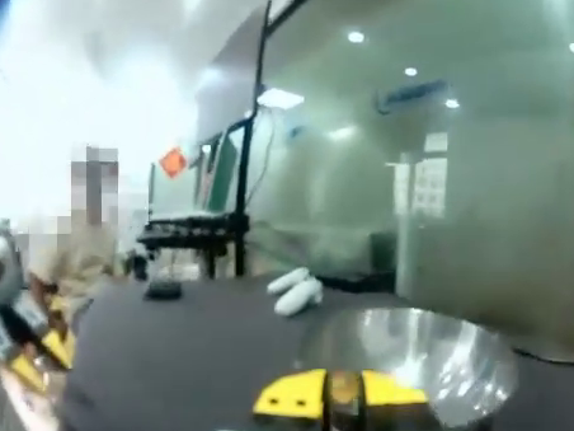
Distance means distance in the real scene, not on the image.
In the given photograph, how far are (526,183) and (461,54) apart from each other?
34.6 centimetres

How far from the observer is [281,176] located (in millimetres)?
1205

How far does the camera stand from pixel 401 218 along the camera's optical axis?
0.628 meters

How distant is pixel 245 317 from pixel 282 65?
124.6 centimetres

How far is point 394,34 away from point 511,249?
2.203ft

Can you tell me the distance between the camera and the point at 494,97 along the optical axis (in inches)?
15.15

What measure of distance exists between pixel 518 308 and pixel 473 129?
0.381 m

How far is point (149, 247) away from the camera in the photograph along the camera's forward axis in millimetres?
1617

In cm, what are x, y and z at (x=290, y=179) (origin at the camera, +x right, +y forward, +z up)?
(1.1, 112.9, 15.1)

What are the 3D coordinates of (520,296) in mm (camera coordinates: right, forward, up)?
(424, 335, -141)

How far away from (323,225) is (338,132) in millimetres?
324

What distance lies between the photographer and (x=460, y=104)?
18.27 inches

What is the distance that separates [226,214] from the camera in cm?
88.4

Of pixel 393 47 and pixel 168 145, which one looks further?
pixel 168 145

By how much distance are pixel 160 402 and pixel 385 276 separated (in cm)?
61.7

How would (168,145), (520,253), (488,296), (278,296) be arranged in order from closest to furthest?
(520,253) < (488,296) < (278,296) < (168,145)

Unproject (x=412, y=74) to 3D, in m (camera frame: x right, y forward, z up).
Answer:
(0.303, 0.580, 0.387)

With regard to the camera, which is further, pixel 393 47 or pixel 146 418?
pixel 393 47

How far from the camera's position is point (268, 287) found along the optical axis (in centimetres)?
60.1

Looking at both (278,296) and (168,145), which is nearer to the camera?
(278,296)

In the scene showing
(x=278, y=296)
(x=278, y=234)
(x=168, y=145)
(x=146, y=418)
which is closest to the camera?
(x=146, y=418)

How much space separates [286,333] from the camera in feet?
1.328

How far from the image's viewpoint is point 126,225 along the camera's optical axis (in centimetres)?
327.0
